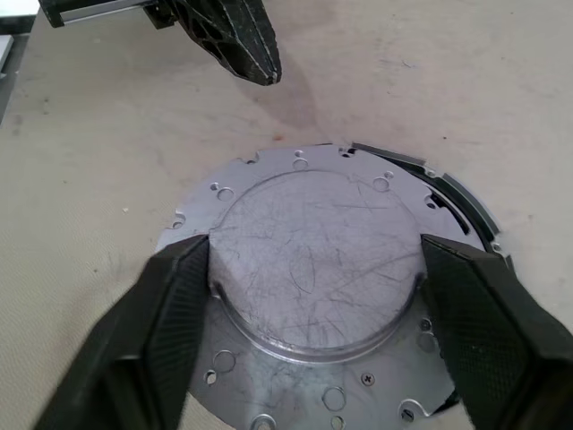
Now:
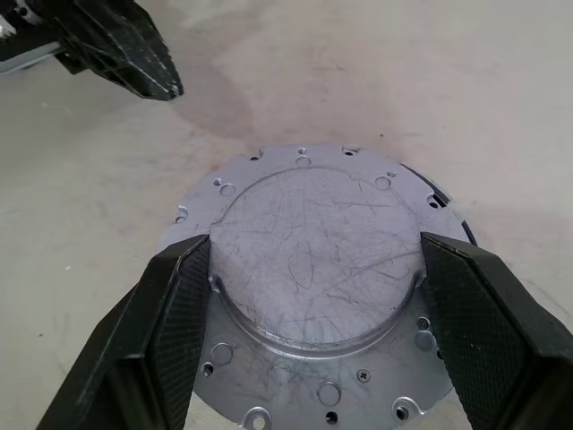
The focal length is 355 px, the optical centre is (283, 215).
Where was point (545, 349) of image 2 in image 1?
on the gripper
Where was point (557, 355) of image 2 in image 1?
on the gripper
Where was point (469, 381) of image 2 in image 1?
on the gripper
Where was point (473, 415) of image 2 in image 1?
on the gripper
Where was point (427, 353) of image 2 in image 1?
moved
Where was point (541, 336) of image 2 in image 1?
on the gripper
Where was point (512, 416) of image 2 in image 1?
on the gripper
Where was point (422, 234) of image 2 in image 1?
on the gripper
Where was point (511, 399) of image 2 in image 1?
on the gripper
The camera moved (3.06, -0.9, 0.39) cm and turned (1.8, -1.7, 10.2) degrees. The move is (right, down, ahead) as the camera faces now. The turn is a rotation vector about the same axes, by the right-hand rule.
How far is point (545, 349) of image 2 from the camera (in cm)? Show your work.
Same point in image 1: it moves with the camera, so can't triangulate
Estimated depth ~ 5.6 cm
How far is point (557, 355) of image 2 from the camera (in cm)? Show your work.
Same point in image 1: it moves with the camera, so can't triangulate
Estimated depth ~ 5.5 cm
